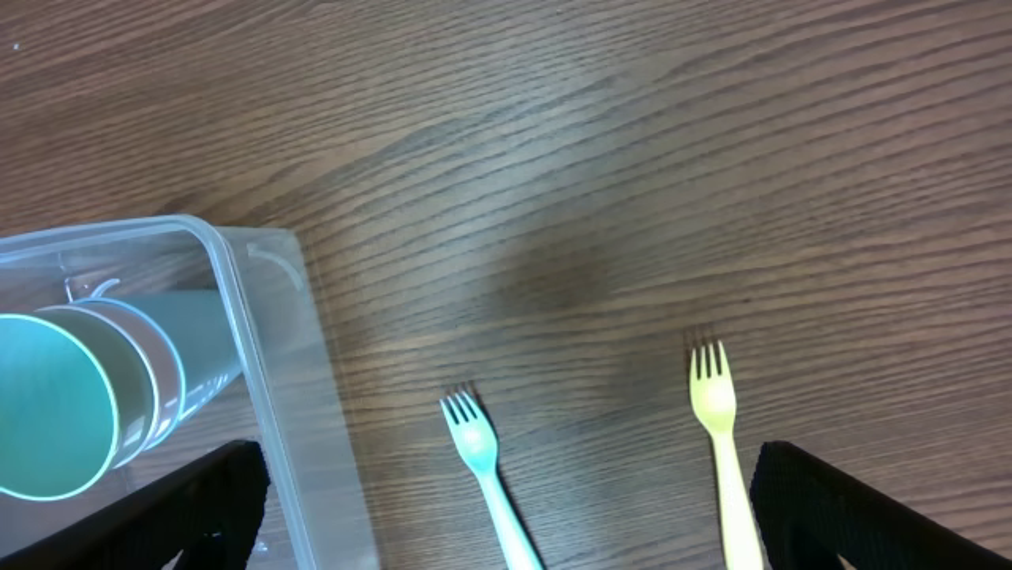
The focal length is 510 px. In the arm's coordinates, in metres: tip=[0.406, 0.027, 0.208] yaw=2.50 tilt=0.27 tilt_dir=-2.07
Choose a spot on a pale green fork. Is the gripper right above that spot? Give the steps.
Pale green fork: pixel (712, 387)
Going straight down, the gripper lands at: (518, 285)
Offset right in the image ≈ 0.114 m
Offset up in the image ≈ -0.058 m
Image right, in the arm's axes = (cos(yaw), sin(yaw)) = (cos(2.50), sin(2.50)) = (-0.801, 0.598)
Image up, in the arm's axes = (-sin(yaw), cos(yaw)) = (-0.598, -0.801)
Move = offset right * image right + offset up * image up = 0.114 * (-0.801, 0.598) + (-0.058) * (-0.598, -0.801) = (-0.057, 0.115) m
New position = tip + move = (0.406, 0.027) + (-0.057, 0.115) = (0.349, 0.142) m
Length of the move = sqrt((-0.057)^2 + 0.115^2) = 0.128 m
Lined up (within 0.02 m)? 0.128 >= 0.02, so no
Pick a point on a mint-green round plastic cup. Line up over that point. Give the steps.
Mint-green round plastic cup: pixel (57, 398)
Going straight down, the gripper lands at: (518, 285)
Offset right in the image ≈ -0.189 m
Offset up in the image ≈ -0.031 m
Image right, in the arm's axes = (cos(yaw), sin(yaw)) = (cos(2.50), sin(2.50)) = (-0.801, 0.598)
Image up, in the arm's axes = (-sin(yaw), cos(yaw)) = (-0.598, -0.801)
Move = offset right * image right + offset up * image up = -0.189 * (-0.801, 0.598) + (-0.031) * (-0.598, -0.801) = (0.170, -0.088) m
New position = tip + move = (0.406, 0.027) + (0.170, -0.088) = (0.576, -0.061) m
Length of the move = sqrt(0.170^2 + (-0.088)^2) = 0.191 m
Lined up before moving (within 0.02 m)? 0.191 >= 0.02, so no
